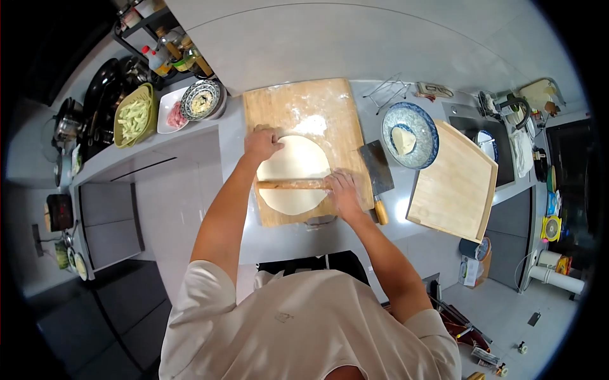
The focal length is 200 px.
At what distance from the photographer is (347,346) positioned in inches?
7.32

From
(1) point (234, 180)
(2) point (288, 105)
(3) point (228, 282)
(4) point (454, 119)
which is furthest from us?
(4) point (454, 119)

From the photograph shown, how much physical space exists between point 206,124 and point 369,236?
0.622 m

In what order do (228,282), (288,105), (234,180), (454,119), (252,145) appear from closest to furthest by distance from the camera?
(228,282) → (234,180) → (252,145) → (288,105) → (454,119)

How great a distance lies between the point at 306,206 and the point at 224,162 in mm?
304

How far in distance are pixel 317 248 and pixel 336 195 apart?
0.716ft

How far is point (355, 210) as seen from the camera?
1.649 feet

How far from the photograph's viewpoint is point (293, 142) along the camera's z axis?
0.581m

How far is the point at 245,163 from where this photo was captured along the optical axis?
0.426 meters

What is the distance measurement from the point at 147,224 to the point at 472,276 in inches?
121.28

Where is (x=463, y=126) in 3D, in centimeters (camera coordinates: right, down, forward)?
(90.8, -37.1, 77.2)

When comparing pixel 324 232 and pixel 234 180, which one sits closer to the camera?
pixel 234 180

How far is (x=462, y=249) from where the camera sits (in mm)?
1327

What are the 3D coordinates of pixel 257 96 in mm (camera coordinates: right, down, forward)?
(-152, -317, 580)

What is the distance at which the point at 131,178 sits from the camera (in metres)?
1.336

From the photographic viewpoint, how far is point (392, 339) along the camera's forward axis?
0.208 meters

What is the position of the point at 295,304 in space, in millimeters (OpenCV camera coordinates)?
(-13, 190, 288)

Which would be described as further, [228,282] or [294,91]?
[294,91]

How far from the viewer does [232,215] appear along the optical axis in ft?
1.144

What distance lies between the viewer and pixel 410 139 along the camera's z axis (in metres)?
0.561

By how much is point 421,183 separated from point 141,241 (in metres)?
1.992

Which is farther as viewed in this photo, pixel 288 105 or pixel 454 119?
pixel 454 119

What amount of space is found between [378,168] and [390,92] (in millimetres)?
327
